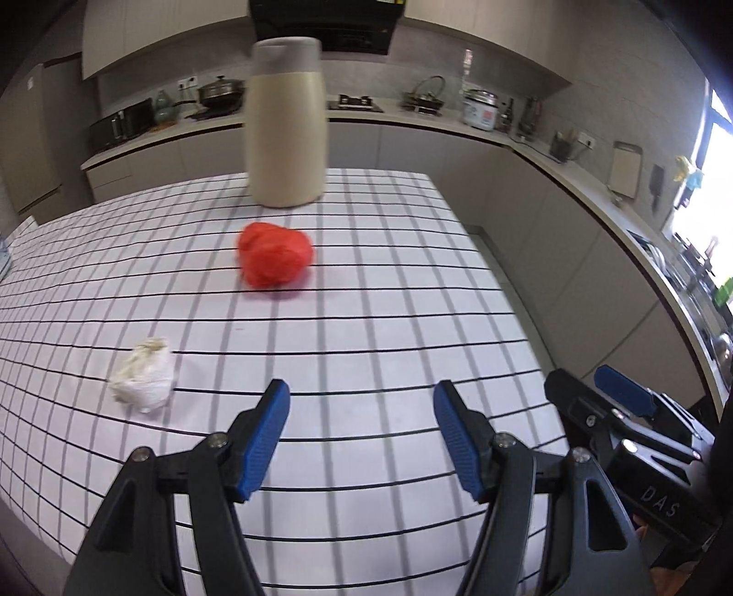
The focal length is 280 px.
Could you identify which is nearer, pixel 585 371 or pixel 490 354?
pixel 490 354

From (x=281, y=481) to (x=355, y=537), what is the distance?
66 millimetres

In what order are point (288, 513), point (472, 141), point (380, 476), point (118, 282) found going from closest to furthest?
point (288, 513)
point (380, 476)
point (118, 282)
point (472, 141)

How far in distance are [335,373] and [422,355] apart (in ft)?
0.260

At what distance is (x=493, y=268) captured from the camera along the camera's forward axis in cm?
171.0

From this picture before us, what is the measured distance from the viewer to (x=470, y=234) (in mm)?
1949

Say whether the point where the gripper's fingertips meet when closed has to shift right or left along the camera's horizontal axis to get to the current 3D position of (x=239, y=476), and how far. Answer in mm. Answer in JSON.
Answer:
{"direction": "left", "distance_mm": 33}

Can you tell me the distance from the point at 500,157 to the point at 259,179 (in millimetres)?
1741

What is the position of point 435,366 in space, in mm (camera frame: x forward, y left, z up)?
(239, -70, -48)

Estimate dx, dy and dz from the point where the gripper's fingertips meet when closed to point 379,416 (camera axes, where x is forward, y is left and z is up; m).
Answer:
(0.076, -0.018, -0.046)

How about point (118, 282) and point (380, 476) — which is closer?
point (380, 476)

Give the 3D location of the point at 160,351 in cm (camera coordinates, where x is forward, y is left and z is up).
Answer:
(18.6, 16.0, -3.2)

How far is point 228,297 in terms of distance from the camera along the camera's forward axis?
0.892 ft

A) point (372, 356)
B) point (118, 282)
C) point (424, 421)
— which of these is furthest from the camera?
point (118, 282)

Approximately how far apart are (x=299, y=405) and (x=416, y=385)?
0.097 m

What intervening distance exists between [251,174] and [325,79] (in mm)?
1777

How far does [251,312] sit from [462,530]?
26.5 cm

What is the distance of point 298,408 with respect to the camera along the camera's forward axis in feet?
0.673

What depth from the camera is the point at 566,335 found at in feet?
3.767

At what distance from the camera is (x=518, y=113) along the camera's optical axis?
156.6 centimetres

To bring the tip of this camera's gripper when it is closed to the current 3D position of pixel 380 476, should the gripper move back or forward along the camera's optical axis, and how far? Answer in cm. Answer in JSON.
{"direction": "forward", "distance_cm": 4.4}

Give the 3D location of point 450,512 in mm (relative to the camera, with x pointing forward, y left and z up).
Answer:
(157, -68, -145)

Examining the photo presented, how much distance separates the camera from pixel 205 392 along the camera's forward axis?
0.203 m

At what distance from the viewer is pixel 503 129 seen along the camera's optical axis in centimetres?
154.8

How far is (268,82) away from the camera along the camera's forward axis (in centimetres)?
25.2

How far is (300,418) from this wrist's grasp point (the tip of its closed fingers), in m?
0.094

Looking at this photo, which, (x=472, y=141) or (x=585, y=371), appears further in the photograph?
(x=472, y=141)
